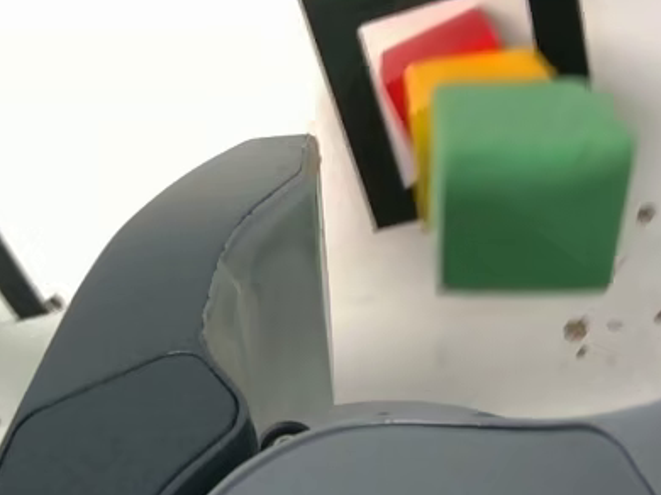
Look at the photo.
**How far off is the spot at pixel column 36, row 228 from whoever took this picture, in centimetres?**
30.2

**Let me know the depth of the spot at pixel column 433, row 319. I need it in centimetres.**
31.6

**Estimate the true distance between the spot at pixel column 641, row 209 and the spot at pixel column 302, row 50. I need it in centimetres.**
15.5

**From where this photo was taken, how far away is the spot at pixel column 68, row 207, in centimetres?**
29.5

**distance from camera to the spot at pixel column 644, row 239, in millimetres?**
286

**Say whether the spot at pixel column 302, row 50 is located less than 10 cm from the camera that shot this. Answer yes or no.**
no

